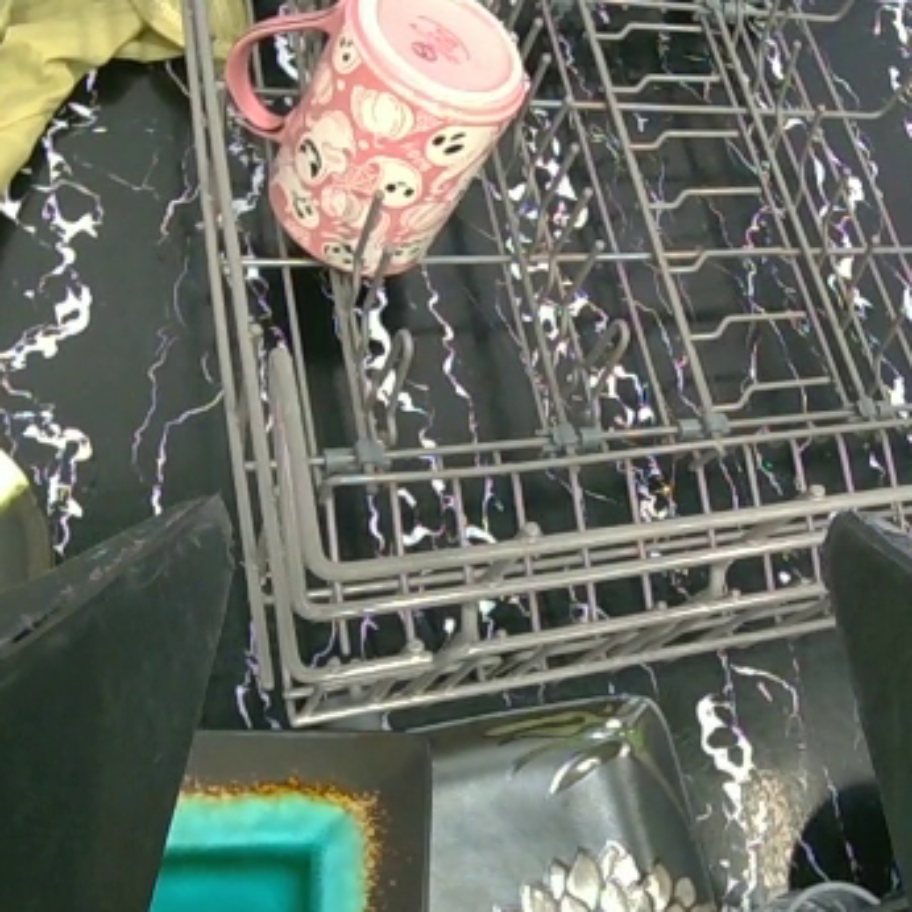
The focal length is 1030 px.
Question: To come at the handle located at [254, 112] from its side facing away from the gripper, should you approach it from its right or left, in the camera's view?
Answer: Left

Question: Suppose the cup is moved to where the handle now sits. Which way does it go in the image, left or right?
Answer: Left

